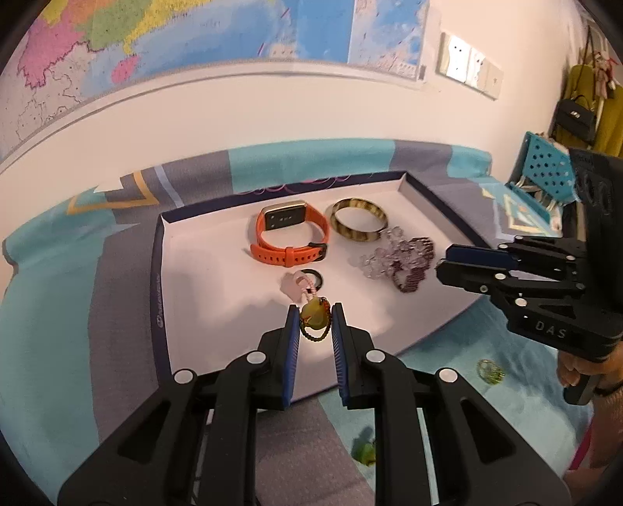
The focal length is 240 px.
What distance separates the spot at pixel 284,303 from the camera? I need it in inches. ~6.9 in
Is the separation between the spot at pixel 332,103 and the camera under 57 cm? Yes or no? yes
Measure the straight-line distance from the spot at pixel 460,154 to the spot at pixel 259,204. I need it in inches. ~17.7 in
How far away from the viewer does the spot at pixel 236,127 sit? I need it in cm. ~25.5 cm
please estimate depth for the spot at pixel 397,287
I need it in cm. ~19.4 cm
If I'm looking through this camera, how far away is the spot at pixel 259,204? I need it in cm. ~23.3 cm
